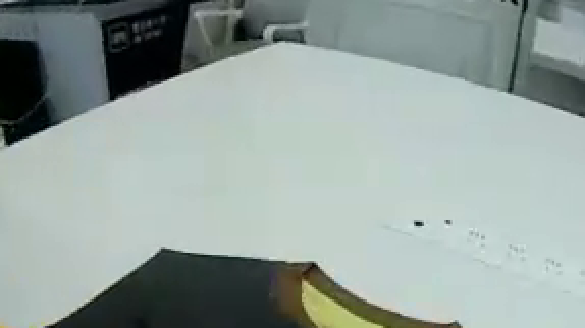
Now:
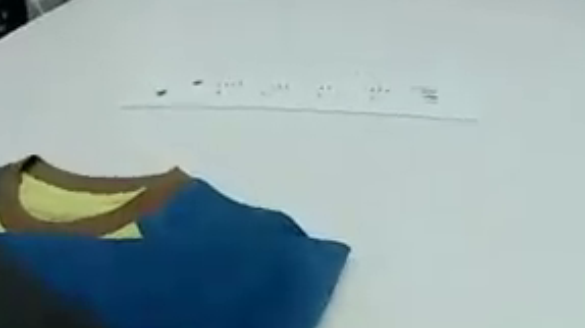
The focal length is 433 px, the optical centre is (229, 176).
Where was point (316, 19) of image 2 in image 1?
[510, 153]
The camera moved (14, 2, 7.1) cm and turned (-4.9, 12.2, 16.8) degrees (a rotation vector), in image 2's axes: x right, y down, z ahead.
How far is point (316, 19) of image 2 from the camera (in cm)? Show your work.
Same point in image 1: (510, 153)
Lens distortion: too large to triangulate
Depth ~ 50.9 cm
